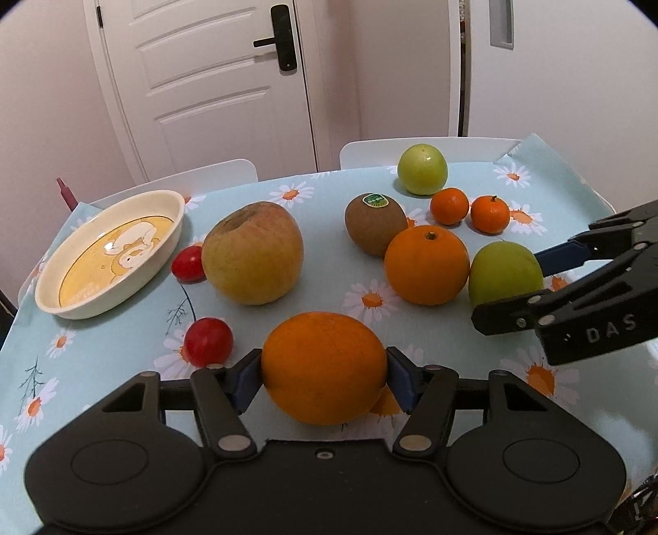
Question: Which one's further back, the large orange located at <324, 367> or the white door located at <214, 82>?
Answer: The white door.

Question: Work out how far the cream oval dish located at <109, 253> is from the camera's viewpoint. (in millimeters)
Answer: 291mm.

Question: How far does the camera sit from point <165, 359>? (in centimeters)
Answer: 19.1cm.

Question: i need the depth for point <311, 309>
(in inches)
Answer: 8.3in.

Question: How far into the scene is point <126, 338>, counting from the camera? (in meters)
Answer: 0.207m.

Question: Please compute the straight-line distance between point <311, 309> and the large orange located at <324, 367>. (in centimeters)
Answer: 9.5cm.

